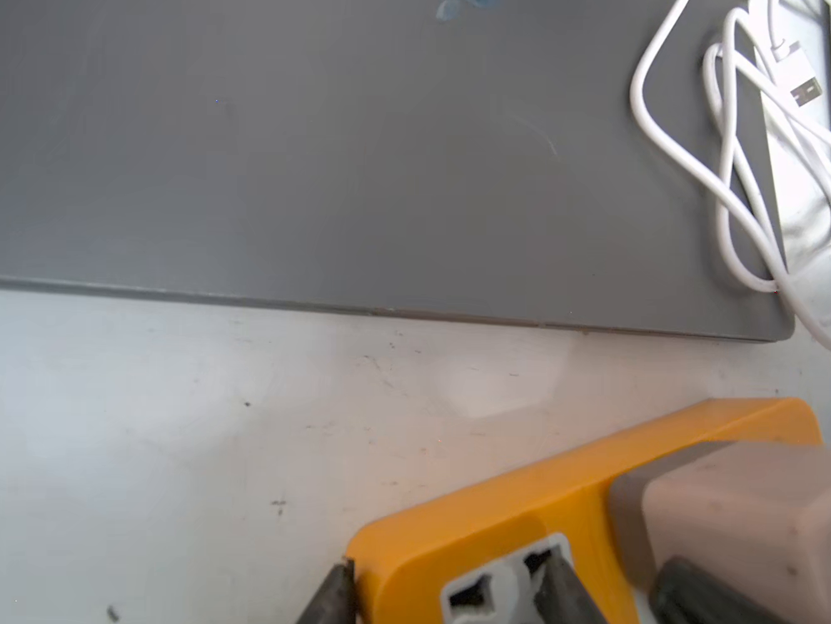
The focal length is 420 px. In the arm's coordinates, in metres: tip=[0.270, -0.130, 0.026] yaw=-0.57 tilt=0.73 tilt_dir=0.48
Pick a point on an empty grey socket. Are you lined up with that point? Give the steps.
Empty grey socket: pixel (489, 619)
Spot straight below the gripper: (444, 581)
Gap right in the picture: about 0.005 m
Gap up in the picture: about -0.004 m
Picture right, in the arm's axes = (cos(yaw), sin(yaw)) = (cos(-0.57), sin(-0.57)) = (0.842, -0.540)
Picture up, in the arm's axes = (-sin(yaw), cos(yaw)) = (0.540, 0.842)
Move = gap right * picture right + gap up * picture up = 0.005 * (0.842, -0.540) + (-0.004) * (0.540, 0.842) = (0.002, -0.006) m
Goal = tip + move = (0.270, -0.130) + (0.002, -0.006) = (0.272, -0.136) m
Distance to move = sqrt(0.002^2 + (-0.006)^2) = 0.006 m
Lined up (within 0.02 m)? 0.006 < 0.02, so yes
